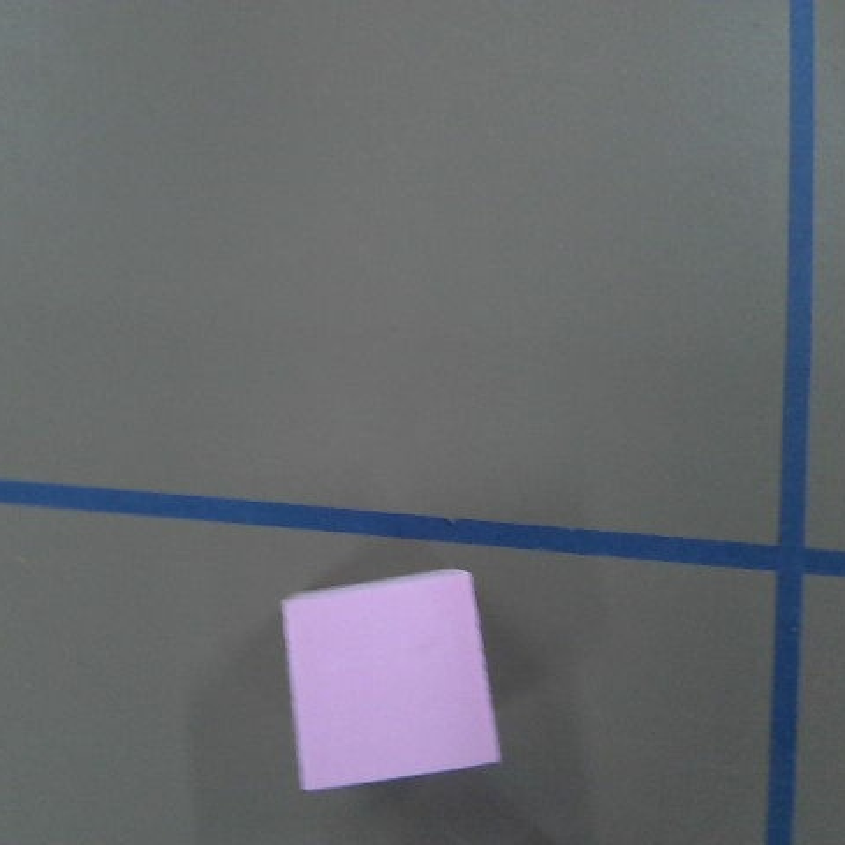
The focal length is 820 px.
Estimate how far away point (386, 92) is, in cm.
35.2
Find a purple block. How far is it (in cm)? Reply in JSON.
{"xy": [391, 694], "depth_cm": 26.3}
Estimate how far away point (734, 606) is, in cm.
31.9
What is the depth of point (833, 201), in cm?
33.7
